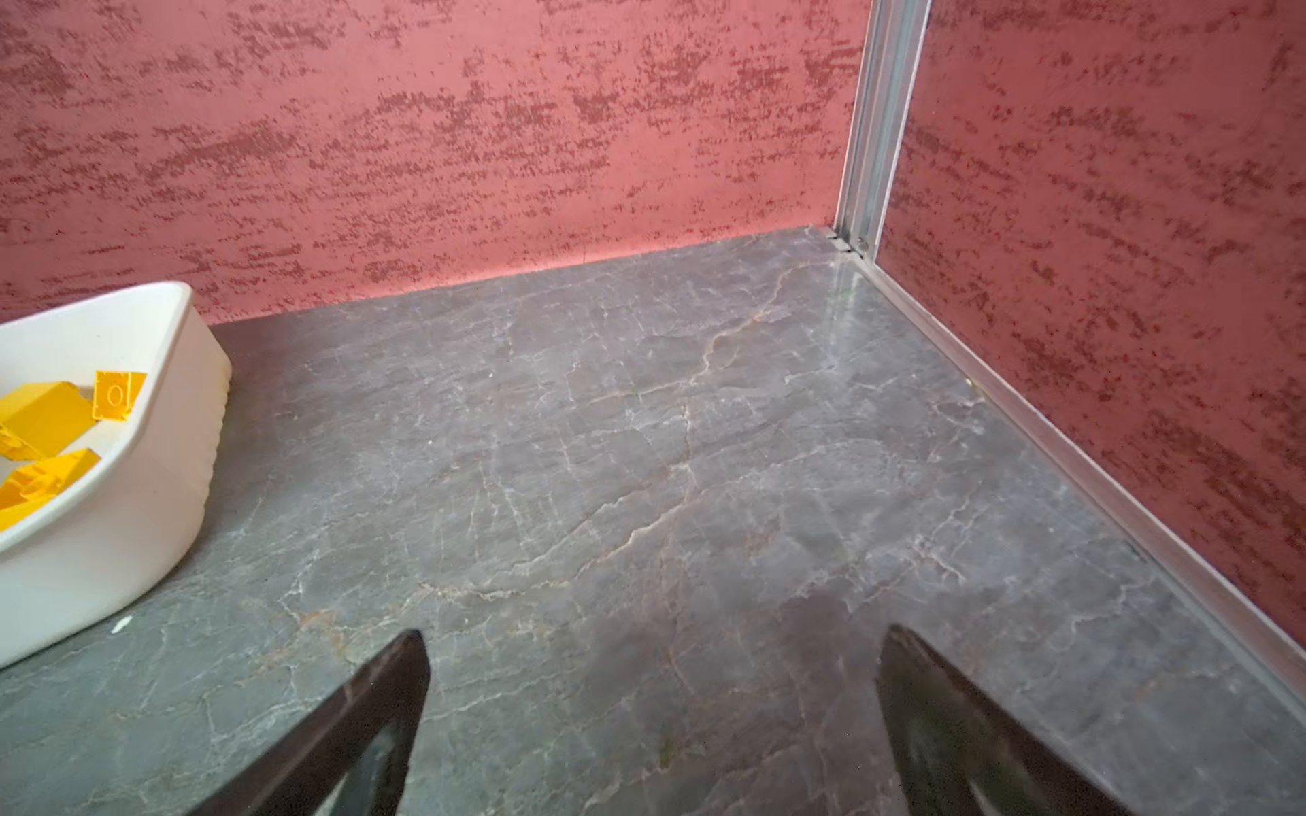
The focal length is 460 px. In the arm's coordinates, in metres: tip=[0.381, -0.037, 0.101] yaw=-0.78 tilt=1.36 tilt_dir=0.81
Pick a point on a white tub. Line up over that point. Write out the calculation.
White tub: pixel (102, 522)
Where the gripper would land: (673, 788)
Offset right in the picture ≈ -0.234 m
Offset up in the picture ≈ 0.081 m
Picture right, in the arm's axes = (cos(yaw), sin(yaw)) = (cos(-0.78), sin(-0.78)) = (0.711, -0.703)
Picture up, in the arm's axes = (-sin(yaw), cos(yaw)) = (0.703, 0.711)
Move = offset right × picture right + offset up × picture up = -0.234 × (0.711, -0.703) + 0.081 × (0.703, 0.711) = (-0.109, 0.222) m
New position = tip + move = (0.381, -0.037) + (-0.109, 0.222) = (0.272, 0.185) m
Distance to move = √((-0.109)² + 0.222²) = 0.247 m
Lined up before the move (within 0.02 m)? 0.247 ≥ 0.02, so no
